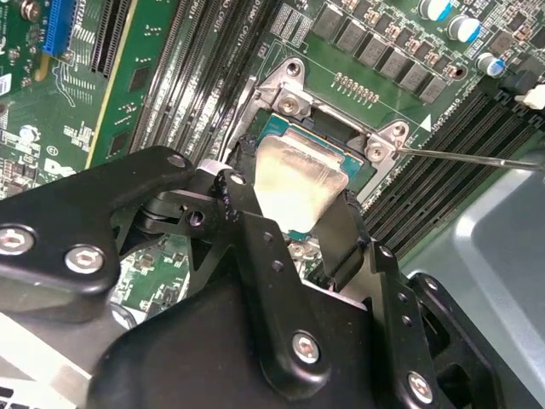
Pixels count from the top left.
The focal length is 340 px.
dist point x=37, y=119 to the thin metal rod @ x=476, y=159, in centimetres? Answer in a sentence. Point x=37, y=119 and the thin metal rod @ x=476, y=159 sit about 18.2cm from each other.
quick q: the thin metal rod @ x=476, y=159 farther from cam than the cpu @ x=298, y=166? No
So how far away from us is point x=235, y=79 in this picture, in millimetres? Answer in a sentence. Point x=235, y=79 sits 140mm from the camera.
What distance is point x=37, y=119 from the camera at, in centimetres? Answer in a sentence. Point x=37, y=119 sits 15.1cm from the camera.
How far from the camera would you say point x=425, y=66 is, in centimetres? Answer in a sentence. The distance between the lens and point x=425, y=66 is 13.7cm.
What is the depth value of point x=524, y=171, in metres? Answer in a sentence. The z-distance from the camera to point x=524, y=171 is 0.163m.
